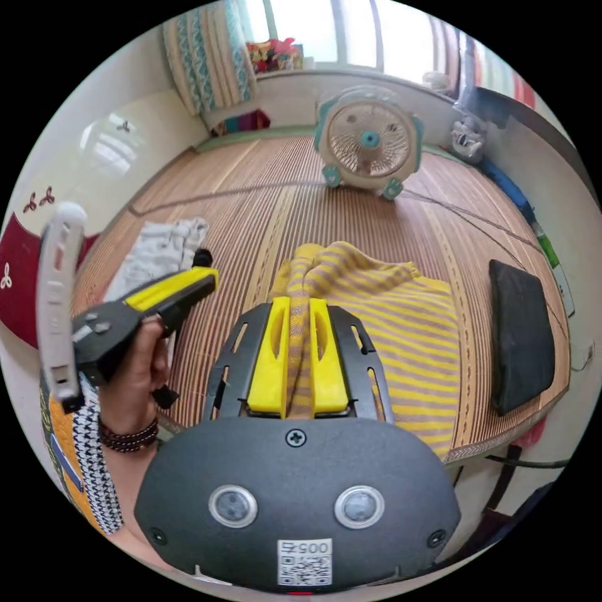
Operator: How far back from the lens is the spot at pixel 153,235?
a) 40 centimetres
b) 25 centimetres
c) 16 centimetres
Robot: a
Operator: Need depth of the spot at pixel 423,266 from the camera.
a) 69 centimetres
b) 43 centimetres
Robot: b
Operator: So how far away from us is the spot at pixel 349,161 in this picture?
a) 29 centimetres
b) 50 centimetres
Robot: b
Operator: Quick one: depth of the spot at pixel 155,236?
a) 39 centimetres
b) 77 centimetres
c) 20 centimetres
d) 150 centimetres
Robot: a
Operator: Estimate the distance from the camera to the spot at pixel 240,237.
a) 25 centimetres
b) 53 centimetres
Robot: b
